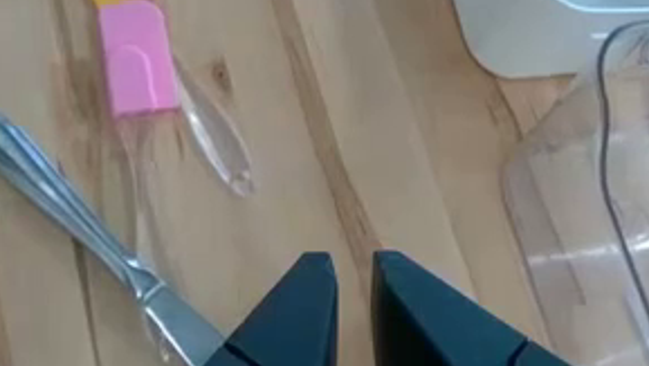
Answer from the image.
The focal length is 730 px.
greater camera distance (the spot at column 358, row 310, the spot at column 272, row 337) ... The spot at column 358, row 310
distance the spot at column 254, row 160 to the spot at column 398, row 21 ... 12 cm
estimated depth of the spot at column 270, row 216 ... 34 cm
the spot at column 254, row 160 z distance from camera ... 35 cm
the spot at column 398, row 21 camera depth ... 40 cm
